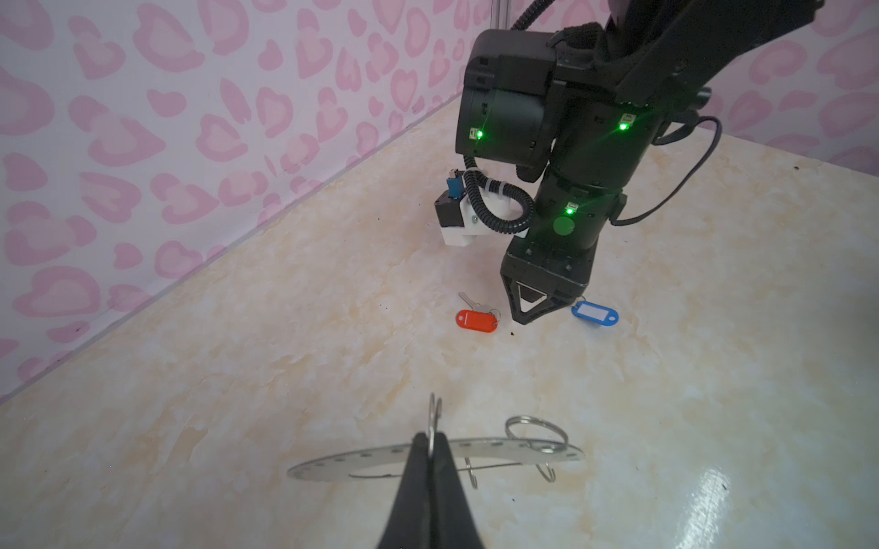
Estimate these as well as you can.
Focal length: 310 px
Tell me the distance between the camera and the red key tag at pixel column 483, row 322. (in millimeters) 365 mm
